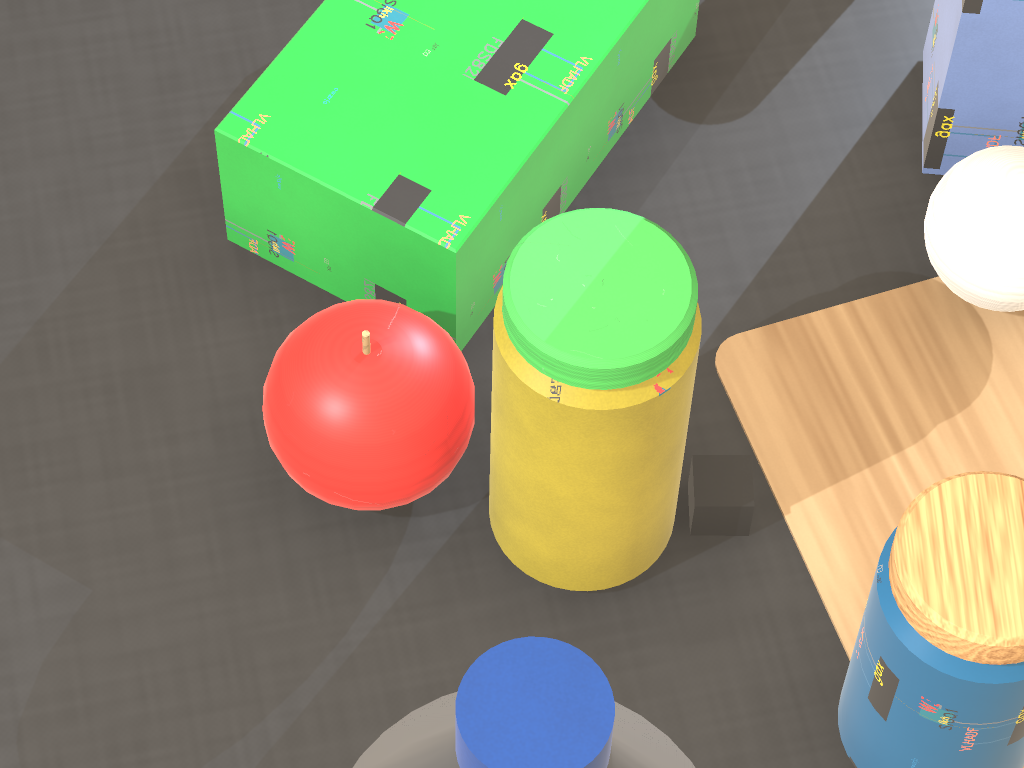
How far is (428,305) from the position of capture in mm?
890

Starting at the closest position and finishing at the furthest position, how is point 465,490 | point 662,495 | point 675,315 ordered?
1. point 675,315
2. point 662,495
3. point 465,490

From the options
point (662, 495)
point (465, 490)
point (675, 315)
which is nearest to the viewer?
point (675, 315)

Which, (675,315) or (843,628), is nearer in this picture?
(675,315)

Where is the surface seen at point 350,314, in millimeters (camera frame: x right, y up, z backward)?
(-52, 22, -845)

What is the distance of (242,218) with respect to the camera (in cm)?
91.5

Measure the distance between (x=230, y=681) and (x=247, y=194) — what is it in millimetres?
170

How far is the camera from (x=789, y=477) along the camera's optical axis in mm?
884

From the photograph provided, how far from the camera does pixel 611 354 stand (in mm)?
747

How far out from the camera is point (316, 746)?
0.830 m

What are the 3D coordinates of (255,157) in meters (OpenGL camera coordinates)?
(-0.085, 0.075, -0.878)

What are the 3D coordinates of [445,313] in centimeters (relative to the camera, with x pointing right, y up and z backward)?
(-2.2, 2.4, -88.8)

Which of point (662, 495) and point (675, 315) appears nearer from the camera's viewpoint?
point (675, 315)

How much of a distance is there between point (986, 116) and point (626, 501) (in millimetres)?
215

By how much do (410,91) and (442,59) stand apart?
1.8 centimetres

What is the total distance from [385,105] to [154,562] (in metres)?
0.170

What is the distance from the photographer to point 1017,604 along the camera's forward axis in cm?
72.9

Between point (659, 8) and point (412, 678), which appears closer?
point (412, 678)

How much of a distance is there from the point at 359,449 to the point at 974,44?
252mm

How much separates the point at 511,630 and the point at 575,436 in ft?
0.338

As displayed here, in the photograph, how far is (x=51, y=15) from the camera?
0.987 meters

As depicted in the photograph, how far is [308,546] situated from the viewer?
868mm

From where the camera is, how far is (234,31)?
3.229 feet
